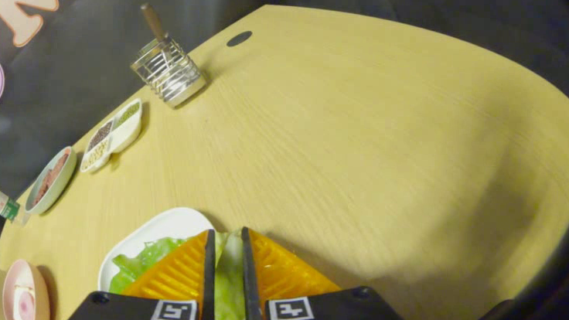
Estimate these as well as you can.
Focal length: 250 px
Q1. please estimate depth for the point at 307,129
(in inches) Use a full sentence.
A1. In this image, the depth of the point at 307,129 is roughly 8.4 inches.

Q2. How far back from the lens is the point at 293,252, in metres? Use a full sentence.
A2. The depth of the point at 293,252 is 0.147 metres.

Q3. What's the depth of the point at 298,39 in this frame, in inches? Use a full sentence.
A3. From the lens, the point at 298,39 is about 13.3 inches away.

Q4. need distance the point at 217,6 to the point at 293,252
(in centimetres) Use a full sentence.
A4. The segment joining the point at 217,6 and the point at 293,252 has a length of 68.4 centimetres.

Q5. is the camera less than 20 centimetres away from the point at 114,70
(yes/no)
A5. no

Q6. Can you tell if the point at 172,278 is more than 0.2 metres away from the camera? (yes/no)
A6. no

